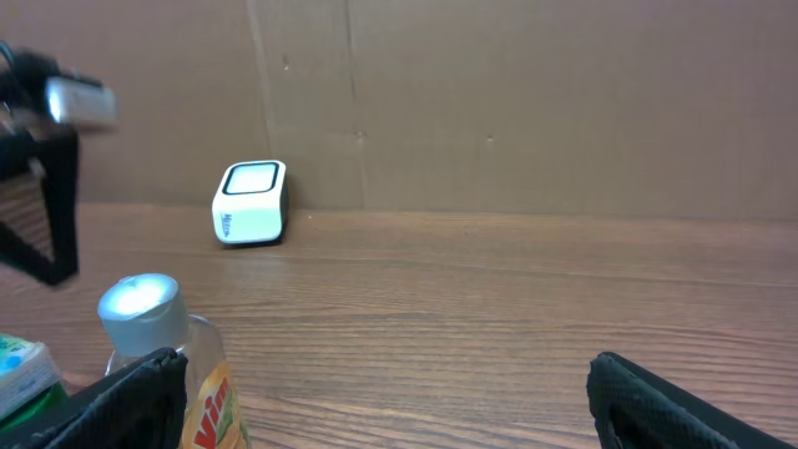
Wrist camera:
fingertips → the bottle at (147, 322): 12.8 centimetres
